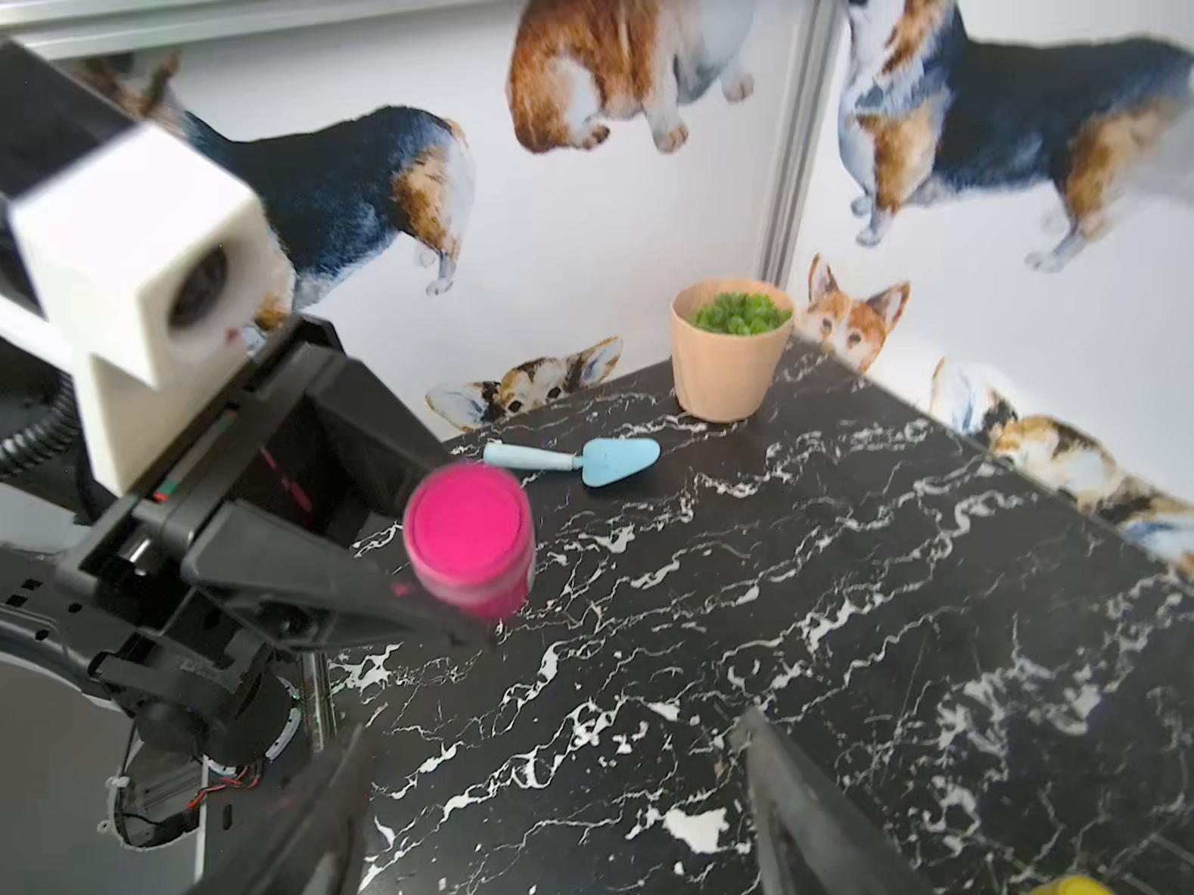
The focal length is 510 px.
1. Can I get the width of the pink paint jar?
~3.0 cm
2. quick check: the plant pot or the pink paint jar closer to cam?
The pink paint jar
